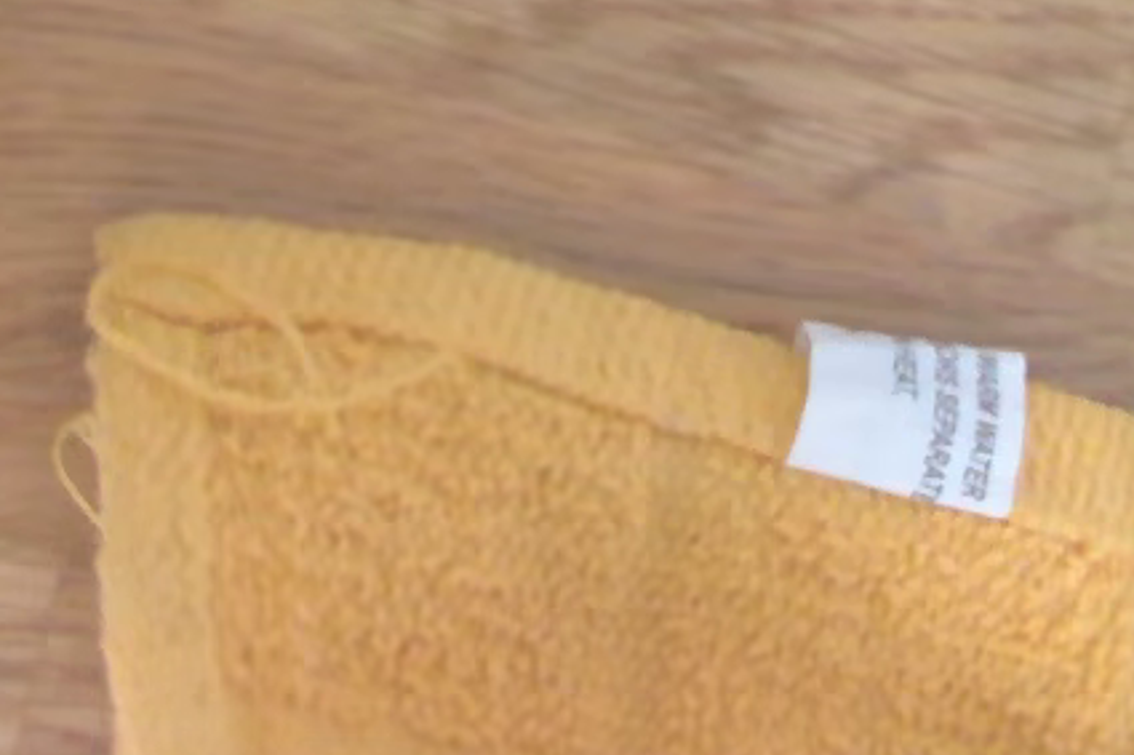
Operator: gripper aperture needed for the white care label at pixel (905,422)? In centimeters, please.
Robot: 1.5 centimeters.
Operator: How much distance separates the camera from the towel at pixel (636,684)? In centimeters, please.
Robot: 15.0 centimeters.
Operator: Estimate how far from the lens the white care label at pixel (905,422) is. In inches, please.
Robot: 6.0 inches.
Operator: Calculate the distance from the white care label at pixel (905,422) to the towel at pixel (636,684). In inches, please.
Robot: 1.4 inches.
